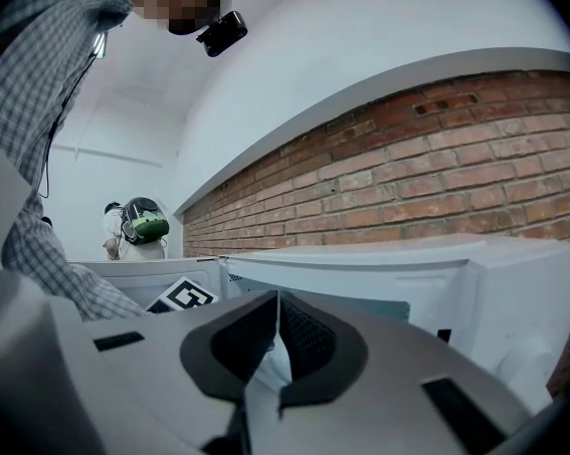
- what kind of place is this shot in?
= It's an indoor room with plain white upper walls and an exposed brick section.
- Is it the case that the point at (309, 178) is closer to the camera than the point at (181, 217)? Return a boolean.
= true
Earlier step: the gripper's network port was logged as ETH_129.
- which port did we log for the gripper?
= The gripper's port was logged as ETH_129.
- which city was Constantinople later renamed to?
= Constantinople is now called Istanbul.
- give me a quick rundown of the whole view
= Low wide-angle view from a gripper, with its dark fingertips in the lower middle and a white boxy structure with a teal-grey panel behind them. Someone in a checked shirt is close by on the left, near a black-and-white square marker, and there's a rounded green and black object further back. A brick wall runs along the right under a white upper wall.
